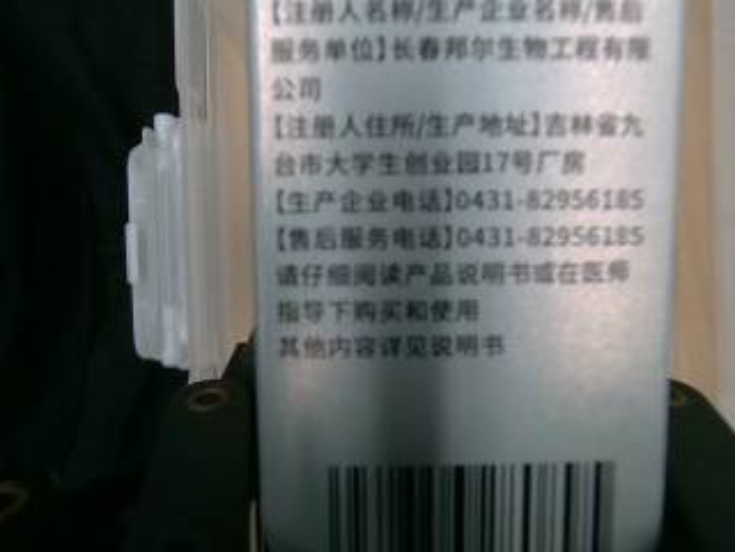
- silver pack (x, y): (462, 231)
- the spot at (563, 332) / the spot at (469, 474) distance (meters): 0.021
